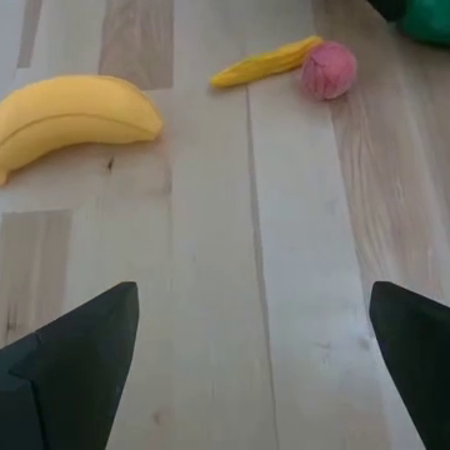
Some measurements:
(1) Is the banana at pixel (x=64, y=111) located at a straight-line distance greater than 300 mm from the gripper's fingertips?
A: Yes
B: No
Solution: B
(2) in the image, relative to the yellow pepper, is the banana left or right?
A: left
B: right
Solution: A
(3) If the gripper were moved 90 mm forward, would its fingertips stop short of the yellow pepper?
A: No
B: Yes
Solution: B
